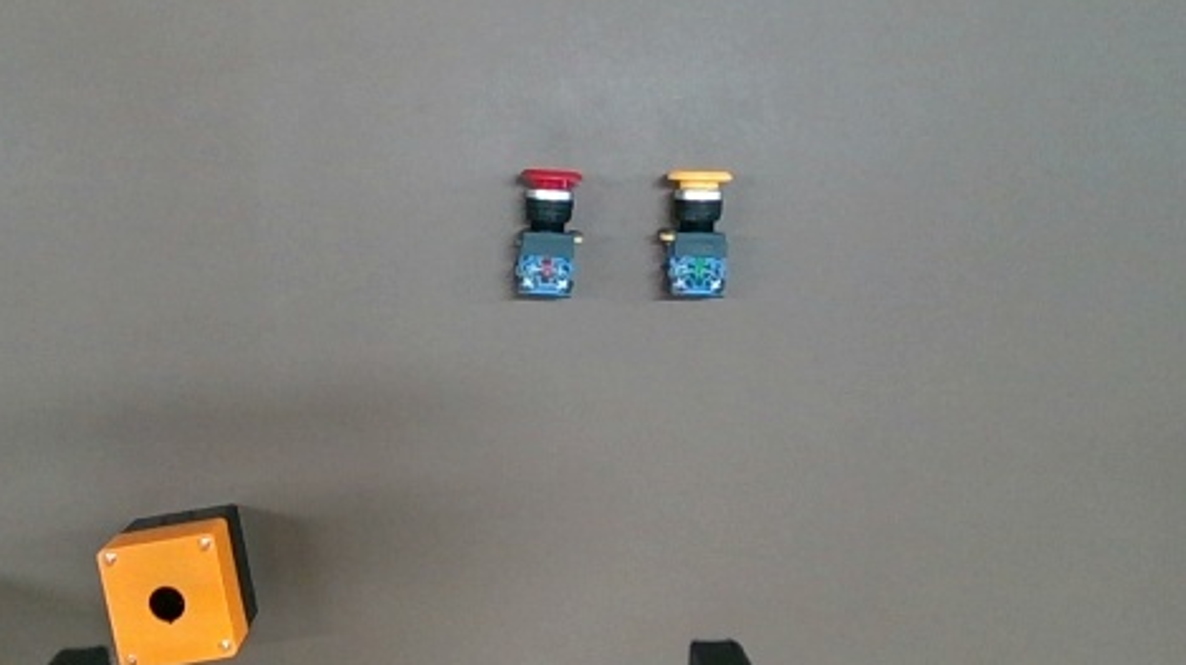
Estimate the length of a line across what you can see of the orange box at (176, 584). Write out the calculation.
Actual size ≈ 8.8 cm
Edges: (165, 518), (189, 662)
Apparent size = √((189 - 165)² + (662 - 518)²) = 146 px
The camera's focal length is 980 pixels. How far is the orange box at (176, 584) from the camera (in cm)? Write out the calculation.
Depth = focal length × actual size / apparent size = 980 × 8.8 / 146 = 59.1 cm
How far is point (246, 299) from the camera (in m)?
0.628
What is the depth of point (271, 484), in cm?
63.8
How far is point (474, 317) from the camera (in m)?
0.628
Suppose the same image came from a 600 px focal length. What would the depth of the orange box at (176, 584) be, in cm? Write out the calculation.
Depth = focal length × actual size / apparent size = 600 × 8.8 / 146 = 36.2 cm
